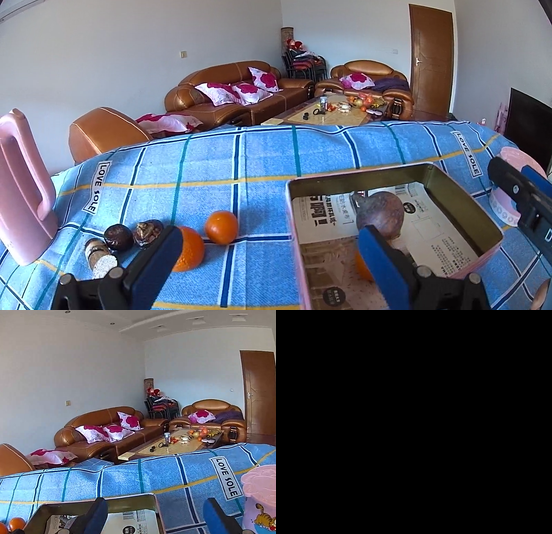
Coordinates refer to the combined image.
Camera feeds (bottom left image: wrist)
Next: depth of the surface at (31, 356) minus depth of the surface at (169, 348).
-6.9 feet
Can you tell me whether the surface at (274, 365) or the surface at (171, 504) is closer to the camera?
the surface at (171, 504)
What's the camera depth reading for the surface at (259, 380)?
10.1 feet
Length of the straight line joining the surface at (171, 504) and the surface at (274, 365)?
14.4 feet
